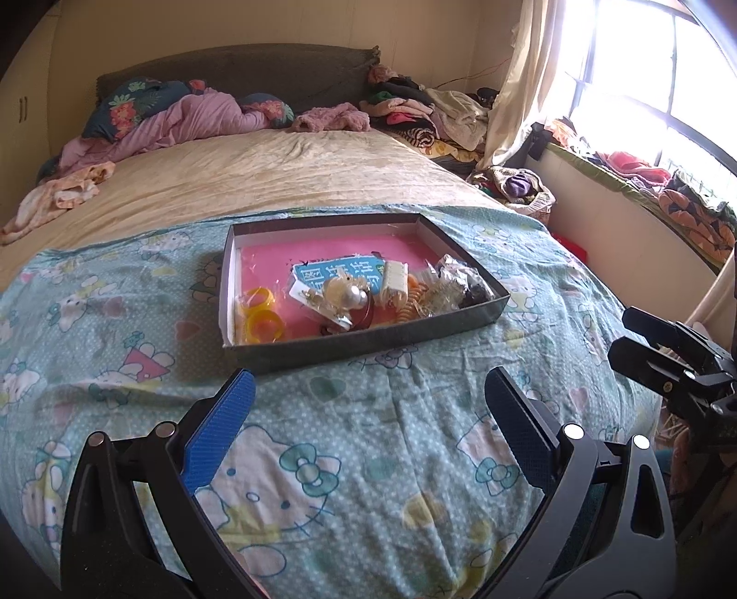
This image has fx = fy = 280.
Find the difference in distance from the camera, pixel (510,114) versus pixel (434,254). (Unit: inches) 37.6
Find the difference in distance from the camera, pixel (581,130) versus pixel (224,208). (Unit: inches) 37.7
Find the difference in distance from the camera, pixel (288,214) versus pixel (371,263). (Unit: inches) 3.7
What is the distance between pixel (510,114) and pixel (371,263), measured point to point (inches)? 68.8
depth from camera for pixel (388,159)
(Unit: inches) 35.0
